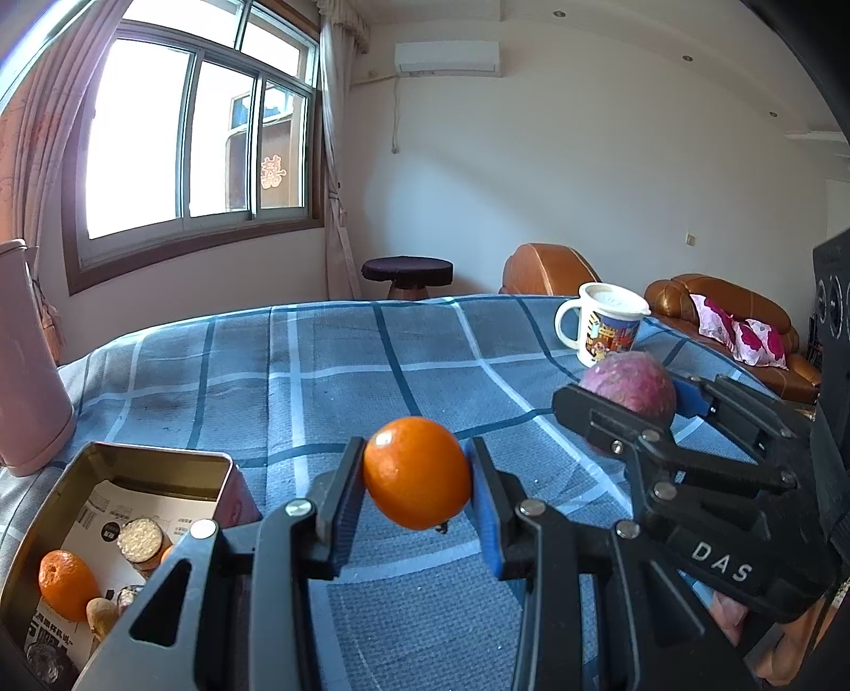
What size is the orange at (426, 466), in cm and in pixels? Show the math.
Real span ≈ 3.3 cm
Opposite edges: (372, 497), (460, 448)
Apparent span = √((460 - 372)² + (497 - 448)²) = 101 px
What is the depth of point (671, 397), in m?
0.107
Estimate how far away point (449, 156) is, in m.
2.049
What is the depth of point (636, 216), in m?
1.906
